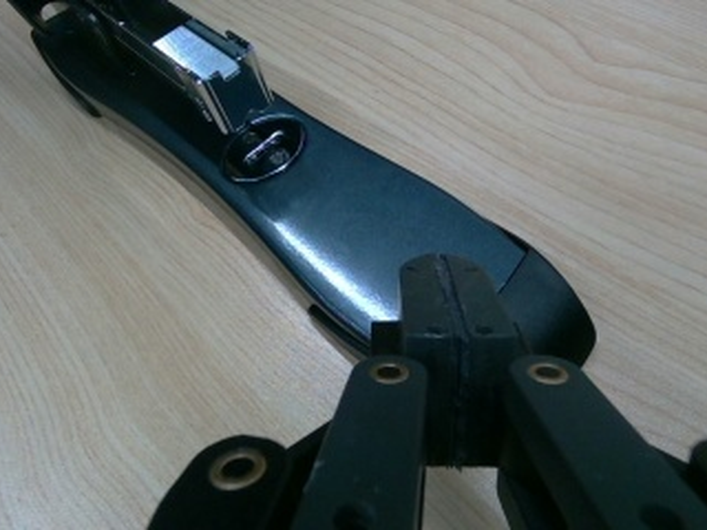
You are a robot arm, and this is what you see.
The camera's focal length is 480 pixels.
Can you measure the surface at (549, 204) to the metal staple channel at (199, 56), in centimeters?
Answer: 10.9 cm
Is the surface at (279, 418) nearer to the camera than the surface at (385, 111), or the other way round?
Answer: the surface at (279, 418)
Which of these is closer to the viewer: the surface at (71, 78) or the metal staple channel at (199, 56)?
Answer: the metal staple channel at (199, 56)
From this vantage point, how far off is the surface at (582, 149), in centimeters?
Answer: 15.1 cm
